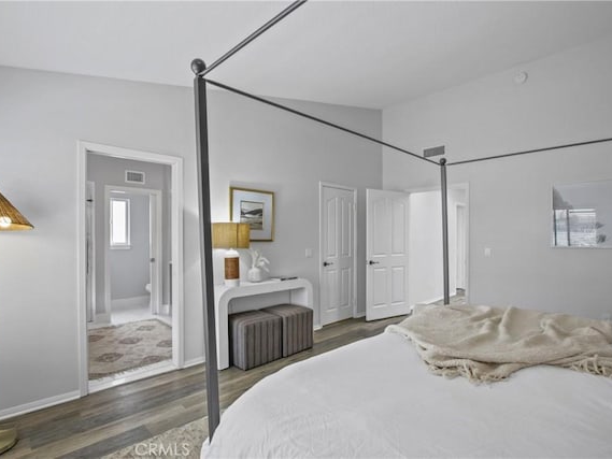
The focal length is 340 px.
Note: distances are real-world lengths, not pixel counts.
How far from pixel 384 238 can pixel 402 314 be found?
4.11ft

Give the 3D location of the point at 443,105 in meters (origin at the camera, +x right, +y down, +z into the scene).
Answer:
(1.85, -1.67, 4.67)

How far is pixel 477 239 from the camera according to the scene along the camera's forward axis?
171 inches

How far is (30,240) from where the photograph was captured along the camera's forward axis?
2.44 meters

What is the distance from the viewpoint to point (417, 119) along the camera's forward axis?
4.96m

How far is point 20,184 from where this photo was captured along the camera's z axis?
7.85 feet

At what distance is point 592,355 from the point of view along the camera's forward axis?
5.02 ft

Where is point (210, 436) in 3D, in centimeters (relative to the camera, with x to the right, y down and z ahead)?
(-40, 86, 141)

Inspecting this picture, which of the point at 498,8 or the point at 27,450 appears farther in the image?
the point at 498,8

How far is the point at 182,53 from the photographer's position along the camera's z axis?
2.66 metres

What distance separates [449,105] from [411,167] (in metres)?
0.94

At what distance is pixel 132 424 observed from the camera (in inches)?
90.4

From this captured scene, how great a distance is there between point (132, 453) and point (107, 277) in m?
3.34

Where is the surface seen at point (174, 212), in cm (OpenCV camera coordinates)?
(-126, -17, 326)

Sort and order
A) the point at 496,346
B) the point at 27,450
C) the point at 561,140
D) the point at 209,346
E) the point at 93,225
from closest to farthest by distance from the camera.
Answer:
the point at 209,346, the point at 496,346, the point at 27,450, the point at 561,140, the point at 93,225

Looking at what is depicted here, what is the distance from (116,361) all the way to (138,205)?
3228 mm

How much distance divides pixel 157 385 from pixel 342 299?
276 cm

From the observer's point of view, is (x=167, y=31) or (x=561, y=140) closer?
(x=167, y=31)

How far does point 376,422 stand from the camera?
1062 millimetres

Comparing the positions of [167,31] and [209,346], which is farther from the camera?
[167,31]

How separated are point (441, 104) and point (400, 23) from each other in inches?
84.6

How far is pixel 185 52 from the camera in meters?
2.65

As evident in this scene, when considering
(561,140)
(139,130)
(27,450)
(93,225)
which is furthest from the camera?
(93,225)
